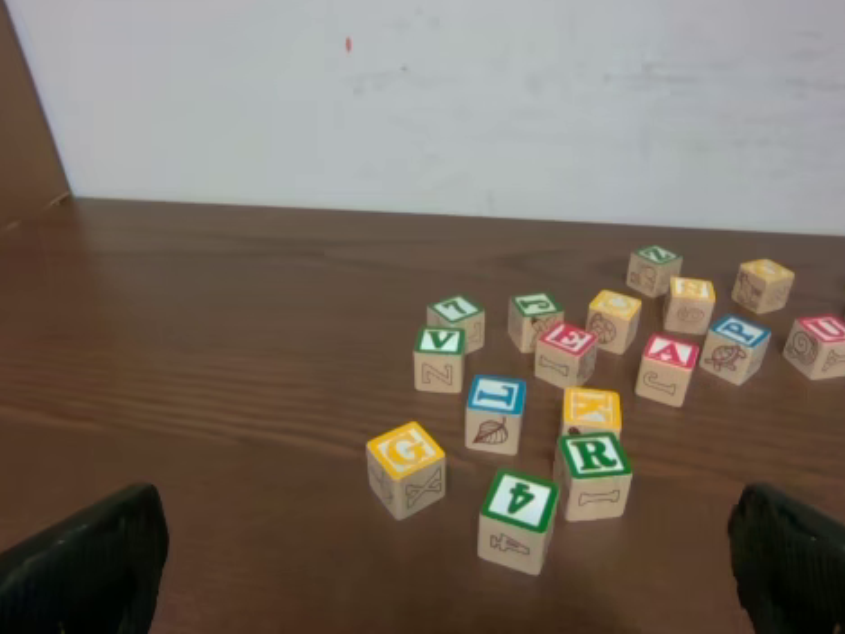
Operator: Is the yellow-faced cube near column 766, row 280 left or right of the gripper, and by how much?
1. 24 centimeters to the right 2. 24 centimeters to the left
Robot: 1.
Operator: From where this photo was taken, how far away is the yellow-faced cube near column 766, row 280?
1. 16 centimeters 2. 27 centimeters 3. 44 centimeters 4. 10 centimeters
Robot: 3.
